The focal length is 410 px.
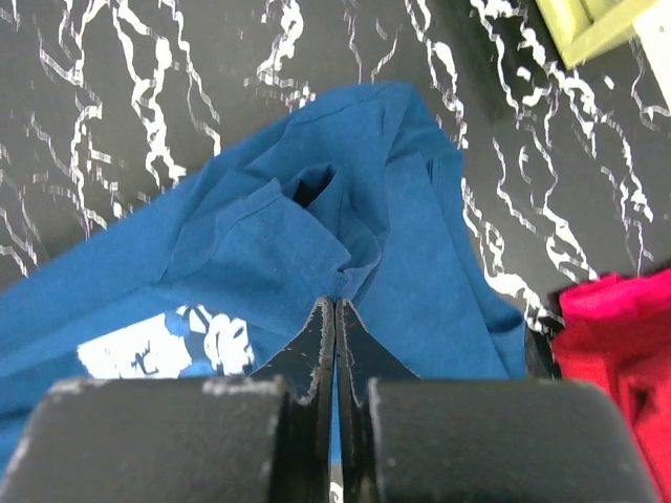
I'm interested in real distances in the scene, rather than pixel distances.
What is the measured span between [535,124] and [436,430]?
1.158 ft

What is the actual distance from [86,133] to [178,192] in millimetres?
96

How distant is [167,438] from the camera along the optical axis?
0.102 ft

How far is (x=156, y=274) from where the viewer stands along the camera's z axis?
1.014 feet

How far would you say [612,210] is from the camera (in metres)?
0.330

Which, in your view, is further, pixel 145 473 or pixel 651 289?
pixel 651 289

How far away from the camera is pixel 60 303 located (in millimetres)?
315

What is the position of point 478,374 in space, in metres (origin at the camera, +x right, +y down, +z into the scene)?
(0.101, 0.086, 0.298)

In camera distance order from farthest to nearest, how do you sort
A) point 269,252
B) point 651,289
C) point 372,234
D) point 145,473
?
point 651,289
point 372,234
point 269,252
point 145,473

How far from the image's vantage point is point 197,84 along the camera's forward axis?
327mm

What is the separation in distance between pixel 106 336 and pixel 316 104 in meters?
0.250

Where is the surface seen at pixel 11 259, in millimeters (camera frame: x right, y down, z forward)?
(-269, 3, 332)

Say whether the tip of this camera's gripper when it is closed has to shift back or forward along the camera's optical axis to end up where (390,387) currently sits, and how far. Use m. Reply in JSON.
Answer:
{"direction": "back", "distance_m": 0.115}

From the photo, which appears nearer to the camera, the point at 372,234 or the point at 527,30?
the point at 372,234

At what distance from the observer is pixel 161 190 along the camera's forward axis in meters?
0.330

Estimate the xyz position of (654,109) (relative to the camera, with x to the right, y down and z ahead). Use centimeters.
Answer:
(25.4, -11.8, 32.7)

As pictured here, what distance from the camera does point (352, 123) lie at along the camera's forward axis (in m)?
0.299

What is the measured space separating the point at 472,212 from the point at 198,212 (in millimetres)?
214

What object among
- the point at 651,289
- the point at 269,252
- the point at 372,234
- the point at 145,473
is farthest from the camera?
the point at 651,289

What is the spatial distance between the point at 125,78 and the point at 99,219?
0.380 feet

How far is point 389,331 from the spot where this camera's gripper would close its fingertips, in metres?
0.153

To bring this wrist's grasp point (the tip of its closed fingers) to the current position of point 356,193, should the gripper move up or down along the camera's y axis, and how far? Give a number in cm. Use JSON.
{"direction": "up", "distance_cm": 6.5}

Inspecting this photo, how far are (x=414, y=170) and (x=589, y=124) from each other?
0.151 meters

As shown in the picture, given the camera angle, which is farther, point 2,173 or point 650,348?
point 2,173

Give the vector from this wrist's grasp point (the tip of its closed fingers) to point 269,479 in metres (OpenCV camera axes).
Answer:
(-0.004, -0.001, -0.117)

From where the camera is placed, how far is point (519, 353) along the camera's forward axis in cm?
31.4

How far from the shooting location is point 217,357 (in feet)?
1.087
